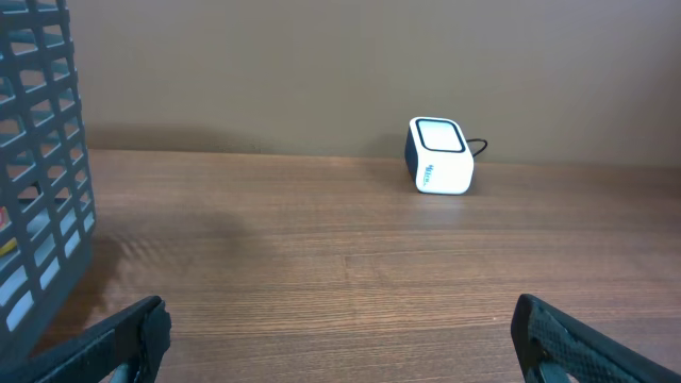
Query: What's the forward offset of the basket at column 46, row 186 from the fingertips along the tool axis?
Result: 6.0 in
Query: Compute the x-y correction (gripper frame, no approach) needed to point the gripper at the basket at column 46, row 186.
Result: 8.3 in to the left, 1.3 in down
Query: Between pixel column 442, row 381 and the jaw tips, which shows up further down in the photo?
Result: pixel column 442, row 381
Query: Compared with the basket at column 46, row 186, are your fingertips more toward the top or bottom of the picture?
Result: bottom
